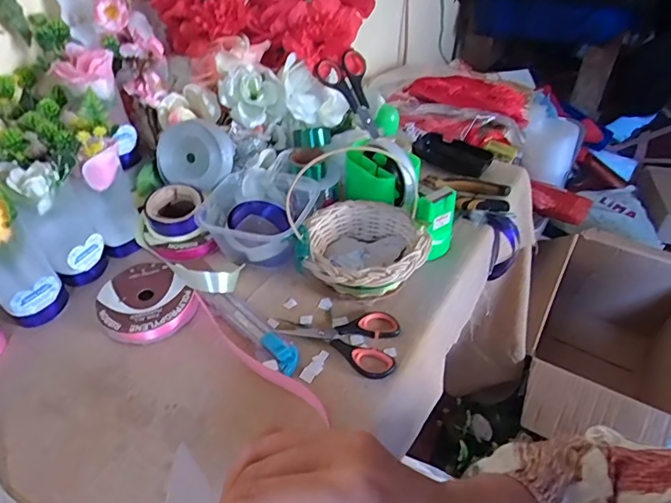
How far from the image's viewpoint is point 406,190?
1.714 feet

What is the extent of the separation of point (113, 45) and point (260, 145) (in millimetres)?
195

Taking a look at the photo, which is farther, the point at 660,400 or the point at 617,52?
the point at 617,52

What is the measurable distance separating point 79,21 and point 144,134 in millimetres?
142

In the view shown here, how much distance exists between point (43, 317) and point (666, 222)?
150.8 centimetres

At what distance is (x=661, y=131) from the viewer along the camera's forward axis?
1.825 m

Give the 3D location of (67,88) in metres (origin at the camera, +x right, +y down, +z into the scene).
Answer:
(-0.292, -0.177, 0.518)

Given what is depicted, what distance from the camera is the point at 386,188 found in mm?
539

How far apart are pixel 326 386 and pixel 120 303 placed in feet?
0.726

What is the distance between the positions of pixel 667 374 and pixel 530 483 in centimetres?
104.9

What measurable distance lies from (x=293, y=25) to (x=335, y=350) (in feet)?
1.282

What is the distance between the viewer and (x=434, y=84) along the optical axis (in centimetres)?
112.8

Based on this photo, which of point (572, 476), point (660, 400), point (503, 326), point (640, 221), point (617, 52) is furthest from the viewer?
point (617, 52)

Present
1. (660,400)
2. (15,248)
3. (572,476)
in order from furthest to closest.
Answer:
(660,400), (15,248), (572,476)

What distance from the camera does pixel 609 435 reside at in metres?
0.377

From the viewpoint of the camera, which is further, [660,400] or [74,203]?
[660,400]

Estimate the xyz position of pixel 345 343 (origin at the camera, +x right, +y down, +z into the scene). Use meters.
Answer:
(0.010, 0.087, 0.453)

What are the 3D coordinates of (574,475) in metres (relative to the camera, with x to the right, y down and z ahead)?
(0.153, 0.143, 0.305)

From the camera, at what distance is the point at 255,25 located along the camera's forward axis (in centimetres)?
56.7

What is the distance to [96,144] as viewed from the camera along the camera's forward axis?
18.86 inches

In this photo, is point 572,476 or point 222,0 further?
point 222,0

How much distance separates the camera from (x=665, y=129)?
1.819 meters

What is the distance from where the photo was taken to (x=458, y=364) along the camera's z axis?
800 millimetres
